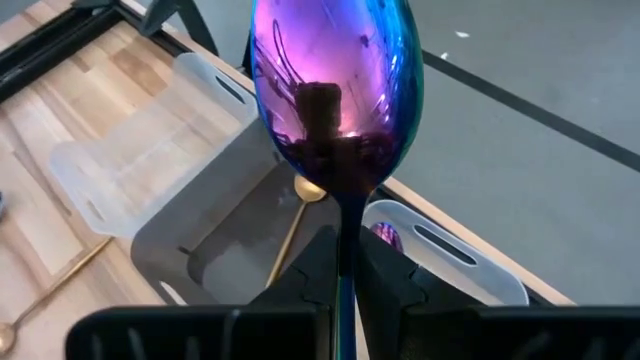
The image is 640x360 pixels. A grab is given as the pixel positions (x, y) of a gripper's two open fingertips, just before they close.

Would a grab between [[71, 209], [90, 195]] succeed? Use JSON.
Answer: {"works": true}

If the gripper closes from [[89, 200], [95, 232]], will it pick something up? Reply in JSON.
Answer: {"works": false, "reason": "slips"}

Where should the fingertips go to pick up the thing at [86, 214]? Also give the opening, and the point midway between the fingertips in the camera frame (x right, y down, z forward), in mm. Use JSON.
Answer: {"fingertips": [[73, 213], [93, 196]], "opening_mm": 29, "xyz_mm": [-288, 28, 396]}

